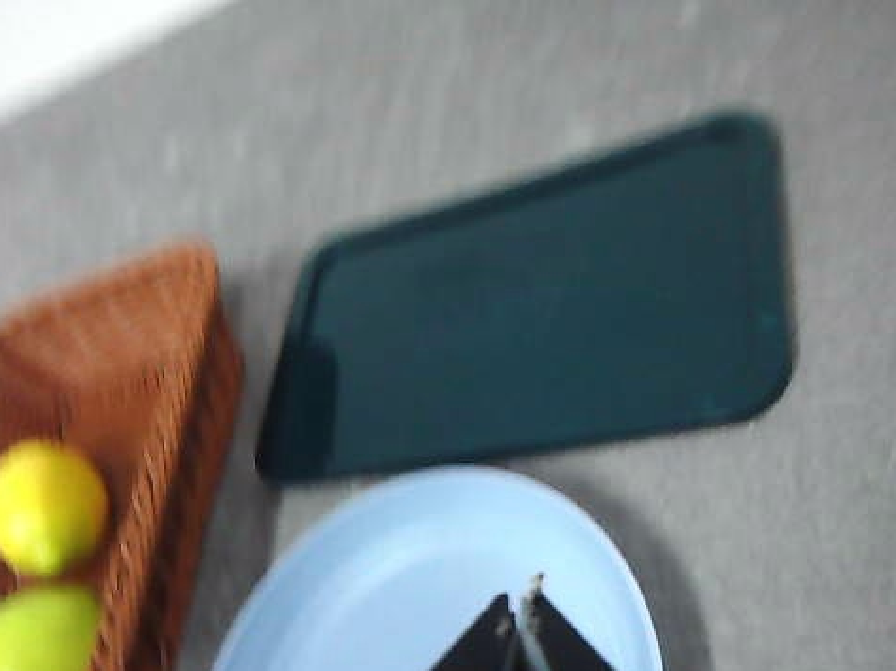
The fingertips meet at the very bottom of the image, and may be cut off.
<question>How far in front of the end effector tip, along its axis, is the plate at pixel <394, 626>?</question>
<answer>208 millimeters</answer>
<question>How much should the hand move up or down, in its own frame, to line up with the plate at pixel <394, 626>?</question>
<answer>down by 130 millimeters</answer>
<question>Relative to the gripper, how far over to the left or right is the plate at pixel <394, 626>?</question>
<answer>left by 54 millimeters</answer>
